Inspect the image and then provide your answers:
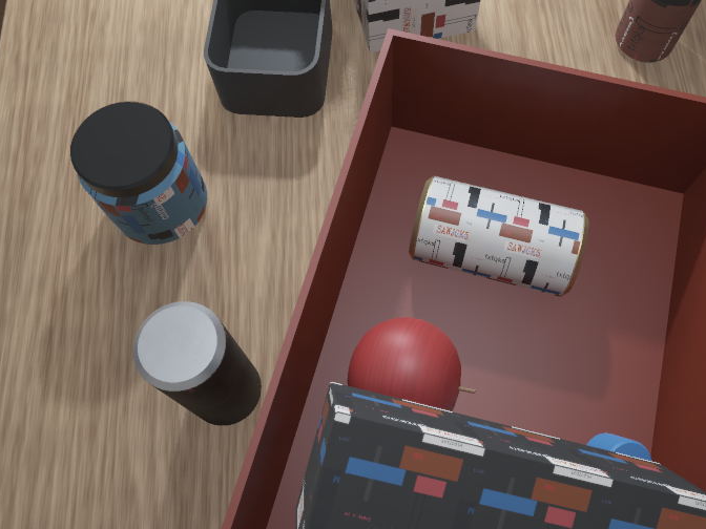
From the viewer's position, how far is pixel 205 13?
0.659 m

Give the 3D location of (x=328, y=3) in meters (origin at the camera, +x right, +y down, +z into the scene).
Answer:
(-0.021, -0.224, 0.601)

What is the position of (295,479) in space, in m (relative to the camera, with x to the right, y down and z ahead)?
(-0.040, 0.152, 0.497)

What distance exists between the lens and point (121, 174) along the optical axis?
0.488m

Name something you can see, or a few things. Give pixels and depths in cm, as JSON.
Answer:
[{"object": "jar", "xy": [139, 172], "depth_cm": 48.8}, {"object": "can", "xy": [499, 236], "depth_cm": 49.1}, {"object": "bin", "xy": [270, 47], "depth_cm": 63.7}]

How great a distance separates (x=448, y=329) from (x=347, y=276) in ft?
0.293

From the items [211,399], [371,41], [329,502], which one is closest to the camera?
[329,502]

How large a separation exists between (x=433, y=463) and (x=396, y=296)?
228 millimetres

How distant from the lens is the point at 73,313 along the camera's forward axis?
554 mm

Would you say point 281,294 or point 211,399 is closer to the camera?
point 211,399

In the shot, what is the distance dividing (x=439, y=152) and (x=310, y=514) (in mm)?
352

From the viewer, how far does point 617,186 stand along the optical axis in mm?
572

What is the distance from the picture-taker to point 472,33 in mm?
639

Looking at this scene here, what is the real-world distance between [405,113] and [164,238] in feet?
0.721

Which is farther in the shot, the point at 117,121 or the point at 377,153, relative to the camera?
the point at 377,153

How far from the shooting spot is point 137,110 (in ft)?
1.664

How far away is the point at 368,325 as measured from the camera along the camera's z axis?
536 millimetres

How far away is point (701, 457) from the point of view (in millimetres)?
405
